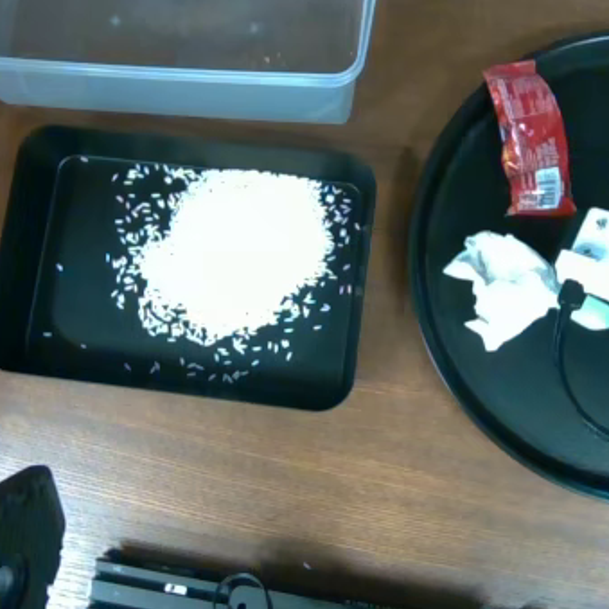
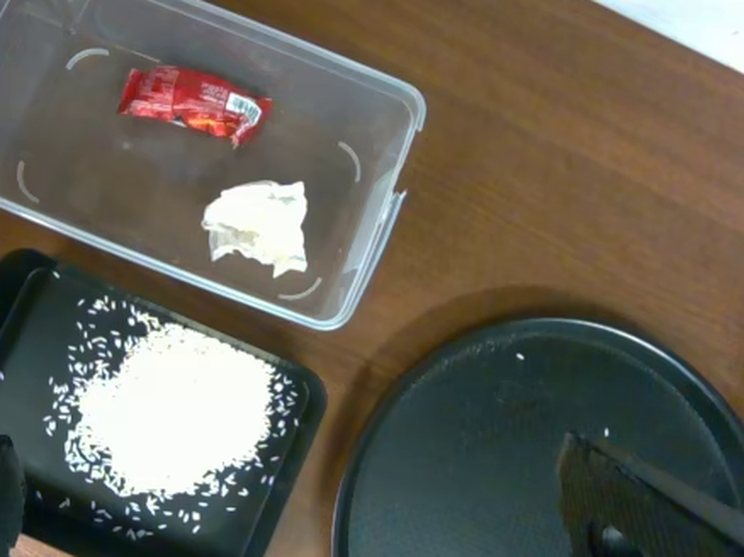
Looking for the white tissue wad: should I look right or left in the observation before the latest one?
Right.

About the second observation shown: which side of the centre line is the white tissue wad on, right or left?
Left.

